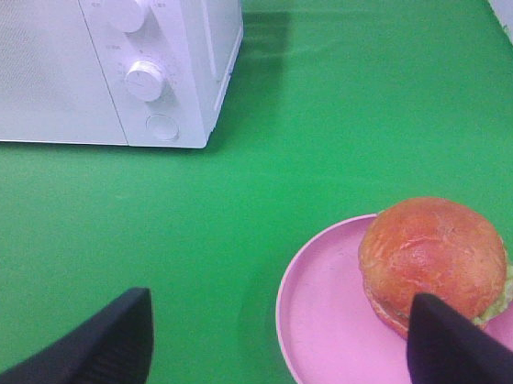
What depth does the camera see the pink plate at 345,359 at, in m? 0.362 m
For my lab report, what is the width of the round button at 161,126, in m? 0.035 m
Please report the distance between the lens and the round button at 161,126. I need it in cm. 51.2 cm
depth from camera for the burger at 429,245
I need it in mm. 321 mm
